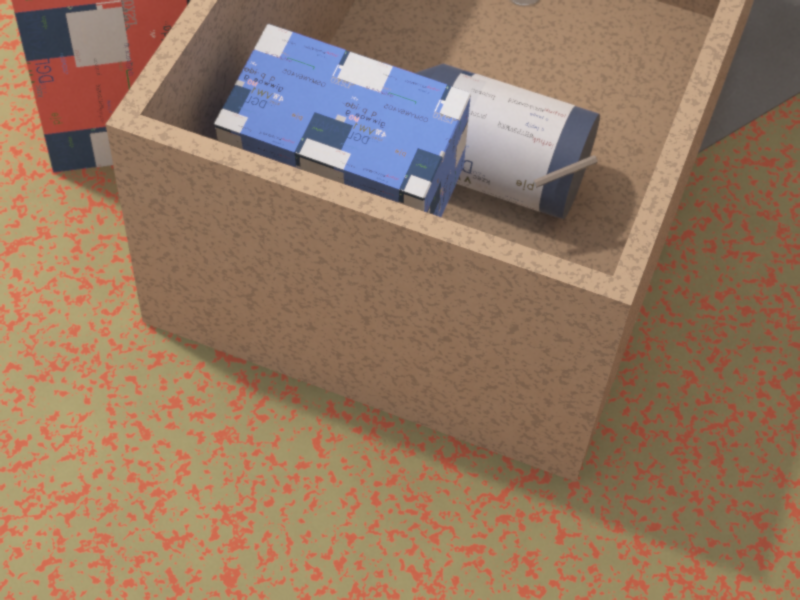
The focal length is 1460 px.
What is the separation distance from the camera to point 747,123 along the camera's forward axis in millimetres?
936

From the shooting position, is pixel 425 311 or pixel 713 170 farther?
pixel 713 170

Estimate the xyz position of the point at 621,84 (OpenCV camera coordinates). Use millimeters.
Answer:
(144, -140, 946)

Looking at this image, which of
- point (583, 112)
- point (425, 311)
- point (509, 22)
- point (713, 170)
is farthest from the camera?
point (509, 22)

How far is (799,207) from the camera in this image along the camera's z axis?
0.90 metres

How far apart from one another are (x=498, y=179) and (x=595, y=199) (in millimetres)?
76

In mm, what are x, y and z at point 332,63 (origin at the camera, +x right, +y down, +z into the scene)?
(-35, -123, 759)

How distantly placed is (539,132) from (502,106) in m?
0.03

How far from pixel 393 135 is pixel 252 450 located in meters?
0.19

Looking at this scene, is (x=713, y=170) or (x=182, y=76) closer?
(x=182, y=76)

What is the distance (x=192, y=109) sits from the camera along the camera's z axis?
758 millimetres

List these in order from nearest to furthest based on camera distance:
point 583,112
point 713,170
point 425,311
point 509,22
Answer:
point 425,311
point 583,112
point 713,170
point 509,22

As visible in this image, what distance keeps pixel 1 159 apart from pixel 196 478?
0.836 ft

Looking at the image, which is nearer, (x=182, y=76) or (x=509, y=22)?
(x=182, y=76)

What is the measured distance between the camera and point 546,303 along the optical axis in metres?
0.67

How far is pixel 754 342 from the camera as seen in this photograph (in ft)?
2.76

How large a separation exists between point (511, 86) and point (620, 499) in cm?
25.1

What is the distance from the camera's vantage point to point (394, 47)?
95.5 centimetres

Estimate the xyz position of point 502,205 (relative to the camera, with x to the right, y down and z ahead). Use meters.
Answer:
(0.062, -0.057, 0.885)

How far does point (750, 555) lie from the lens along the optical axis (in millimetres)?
767

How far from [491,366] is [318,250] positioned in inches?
4.12

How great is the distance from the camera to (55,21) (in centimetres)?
79.0

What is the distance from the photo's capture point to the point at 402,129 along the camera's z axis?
742 millimetres
